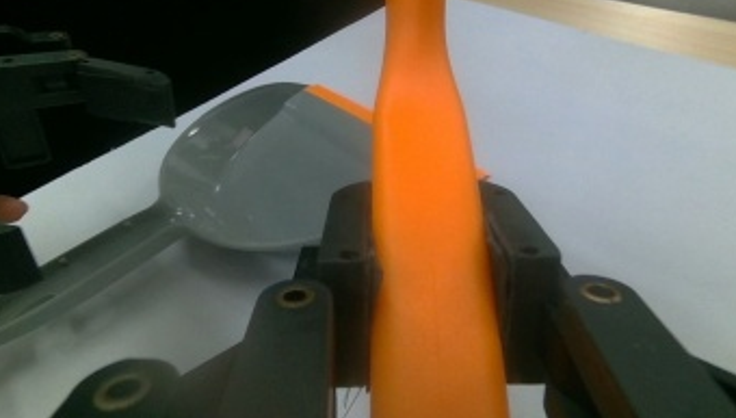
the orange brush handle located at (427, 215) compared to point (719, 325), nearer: orange brush handle located at (427, 215)
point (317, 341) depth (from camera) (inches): 2.4
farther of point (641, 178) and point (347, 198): point (641, 178)
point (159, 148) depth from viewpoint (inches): 14.3
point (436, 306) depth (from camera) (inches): 3.0
